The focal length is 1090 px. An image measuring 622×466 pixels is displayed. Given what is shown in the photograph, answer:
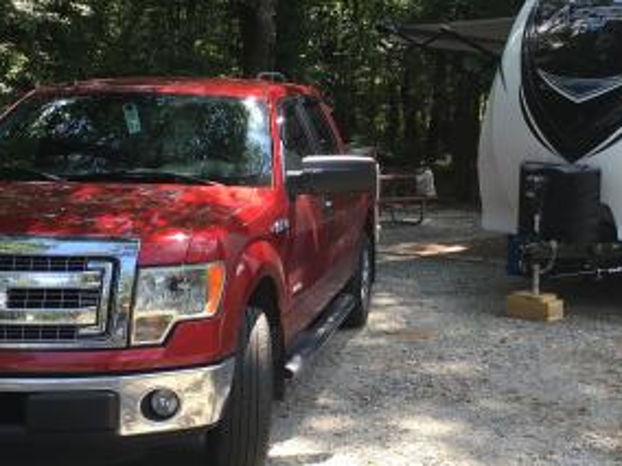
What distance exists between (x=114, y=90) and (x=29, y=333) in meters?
2.17

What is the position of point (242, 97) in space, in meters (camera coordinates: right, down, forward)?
(-0.39, -0.78, 6.24)

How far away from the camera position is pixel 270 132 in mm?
6036

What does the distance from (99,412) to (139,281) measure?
0.53 meters

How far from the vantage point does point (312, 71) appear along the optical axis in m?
19.8

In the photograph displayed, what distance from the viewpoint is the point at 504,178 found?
9778 mm

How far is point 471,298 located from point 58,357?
240 inches

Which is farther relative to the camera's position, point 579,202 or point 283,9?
point 283,9

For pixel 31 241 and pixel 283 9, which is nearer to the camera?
pixel 31 241

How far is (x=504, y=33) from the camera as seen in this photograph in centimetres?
1357

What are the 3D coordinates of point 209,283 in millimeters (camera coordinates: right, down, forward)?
(-422, 207, 4627)

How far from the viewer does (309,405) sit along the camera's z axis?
646cm

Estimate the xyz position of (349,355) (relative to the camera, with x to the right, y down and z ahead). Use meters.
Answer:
(0.27, 0.85, 7.70)

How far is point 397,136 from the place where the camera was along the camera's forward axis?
31.0 metres

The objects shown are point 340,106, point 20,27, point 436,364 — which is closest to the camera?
point 436,364

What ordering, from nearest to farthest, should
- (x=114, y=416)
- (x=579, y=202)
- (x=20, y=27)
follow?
(x=114, y=416)
(x=579, y=202)
(x=20, y=27)

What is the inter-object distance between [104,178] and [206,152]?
1.88ft

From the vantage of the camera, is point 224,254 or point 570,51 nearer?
point 224,254

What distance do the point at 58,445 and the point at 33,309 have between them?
0.54 m

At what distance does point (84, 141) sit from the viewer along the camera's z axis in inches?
232

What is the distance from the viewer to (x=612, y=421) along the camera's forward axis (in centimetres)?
619

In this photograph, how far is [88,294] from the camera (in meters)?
4.48

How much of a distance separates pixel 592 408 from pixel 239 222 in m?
2.71
